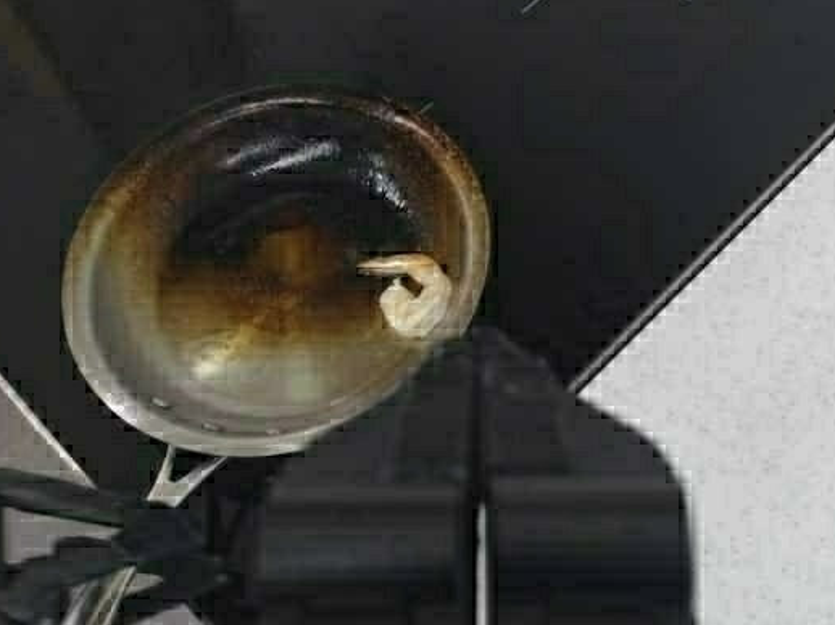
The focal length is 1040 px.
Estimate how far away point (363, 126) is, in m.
0.533
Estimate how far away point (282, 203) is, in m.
0.537
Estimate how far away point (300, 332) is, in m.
0.508
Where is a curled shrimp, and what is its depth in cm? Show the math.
Location: (413, 316)
Edge pixels: (380, 306), (444, 272)
Span in the image = sqrt((444 - 380)^2 + (306 - 272)^2) = 72 px
True span: about 3.6 cm
Depth = focal length * true span / span in the image = 1040 * 3.6 / 72 = 52.0 cm
